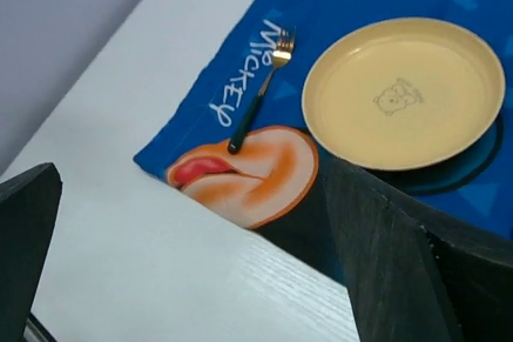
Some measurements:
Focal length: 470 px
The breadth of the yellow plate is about 197 mm.
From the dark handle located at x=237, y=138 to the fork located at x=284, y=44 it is 151 mm.
